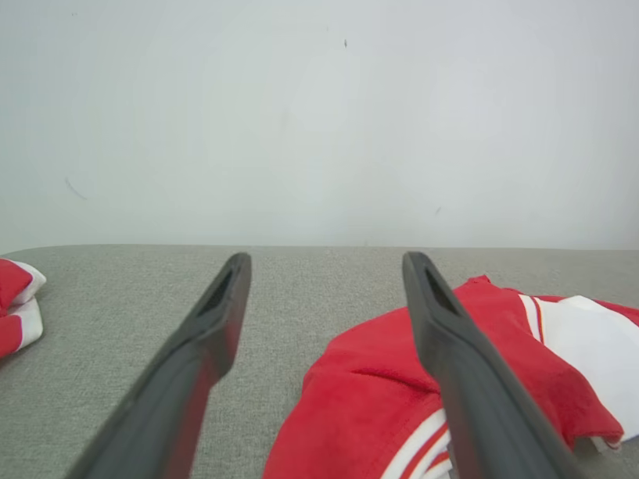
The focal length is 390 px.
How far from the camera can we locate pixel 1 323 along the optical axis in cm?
25.8

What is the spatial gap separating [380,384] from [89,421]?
0.541 ft

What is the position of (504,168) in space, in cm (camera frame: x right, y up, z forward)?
(29.5, 11.3, 60.4)

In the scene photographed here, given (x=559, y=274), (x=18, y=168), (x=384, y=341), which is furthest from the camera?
(x=18, y=168)

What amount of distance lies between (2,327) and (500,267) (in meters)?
0.445

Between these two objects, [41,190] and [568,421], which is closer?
[568,421]

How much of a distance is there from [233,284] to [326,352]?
14.5cm

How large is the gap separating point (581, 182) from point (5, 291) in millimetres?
772

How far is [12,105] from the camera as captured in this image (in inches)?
19.33

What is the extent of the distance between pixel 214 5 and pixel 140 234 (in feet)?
1.113

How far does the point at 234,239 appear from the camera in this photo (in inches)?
23.66

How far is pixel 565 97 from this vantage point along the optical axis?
1.861 ft

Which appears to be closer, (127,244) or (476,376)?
(476,376)

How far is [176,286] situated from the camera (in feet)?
1.130

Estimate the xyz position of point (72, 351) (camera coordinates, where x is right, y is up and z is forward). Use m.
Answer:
(-0.171, -0.078, 0.264)

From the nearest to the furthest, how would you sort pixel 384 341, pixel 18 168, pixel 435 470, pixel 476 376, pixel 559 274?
pixel 476 376, pixel 435 470, pixel 384 341, pixel 559 274, pixel 18 168

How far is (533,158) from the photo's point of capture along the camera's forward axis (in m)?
0.602

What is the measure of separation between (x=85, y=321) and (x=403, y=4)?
517 millimetres

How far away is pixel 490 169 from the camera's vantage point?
60.2cm

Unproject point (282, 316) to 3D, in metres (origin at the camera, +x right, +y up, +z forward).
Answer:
(-0.030, -0.062, 0.309)

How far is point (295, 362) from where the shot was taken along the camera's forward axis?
0.263 metres

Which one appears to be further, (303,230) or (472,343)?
(303,230)

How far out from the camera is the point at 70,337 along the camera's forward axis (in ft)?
0.908
